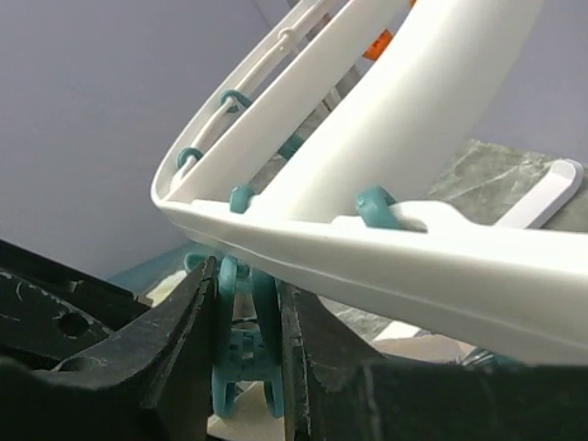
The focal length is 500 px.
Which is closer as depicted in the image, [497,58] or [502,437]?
[502,437]

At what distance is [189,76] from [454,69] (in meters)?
0.74

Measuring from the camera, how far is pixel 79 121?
27.87 inches

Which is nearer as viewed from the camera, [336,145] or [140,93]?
[336,145]

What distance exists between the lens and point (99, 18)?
0.68 m

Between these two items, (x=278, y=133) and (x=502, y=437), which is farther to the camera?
(x=278, y=133)

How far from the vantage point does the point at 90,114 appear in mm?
715

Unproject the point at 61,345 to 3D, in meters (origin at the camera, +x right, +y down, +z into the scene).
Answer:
(-0.074, 0.040, 0.155)

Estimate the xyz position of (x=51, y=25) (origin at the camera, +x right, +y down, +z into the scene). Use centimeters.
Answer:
(-33.0, -26.5, 65.1)

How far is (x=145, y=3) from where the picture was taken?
0.71 m

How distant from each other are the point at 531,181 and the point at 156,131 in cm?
53.8

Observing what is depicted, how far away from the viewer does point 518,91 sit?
56.1 cm

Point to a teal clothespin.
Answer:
(242, 354)

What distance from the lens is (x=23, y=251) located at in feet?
0.61

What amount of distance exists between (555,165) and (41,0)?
0.67m

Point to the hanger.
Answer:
[485,278]

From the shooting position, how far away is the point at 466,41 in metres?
0.10

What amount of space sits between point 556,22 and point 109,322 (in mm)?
473

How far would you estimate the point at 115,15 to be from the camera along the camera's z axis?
0.69 metres
